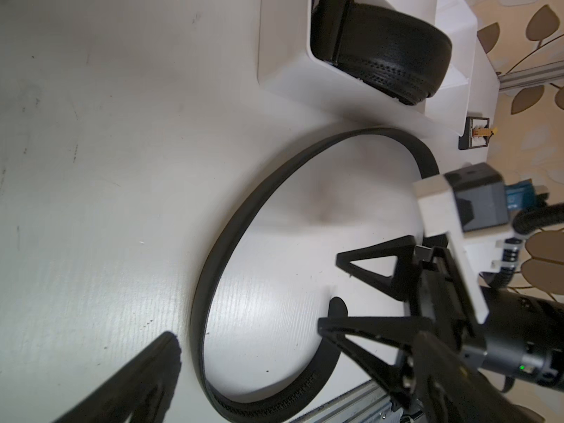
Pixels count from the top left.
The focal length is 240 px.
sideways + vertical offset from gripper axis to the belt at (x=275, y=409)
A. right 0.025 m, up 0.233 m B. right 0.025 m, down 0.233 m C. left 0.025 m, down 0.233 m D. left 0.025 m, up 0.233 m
C. left 0.025 m, down 0.233 m
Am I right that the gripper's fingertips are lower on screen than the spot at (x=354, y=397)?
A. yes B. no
B. no
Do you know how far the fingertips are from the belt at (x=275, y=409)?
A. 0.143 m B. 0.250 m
B. 0.250 m
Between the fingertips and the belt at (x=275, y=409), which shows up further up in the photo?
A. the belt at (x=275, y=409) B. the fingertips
B. the fingertips
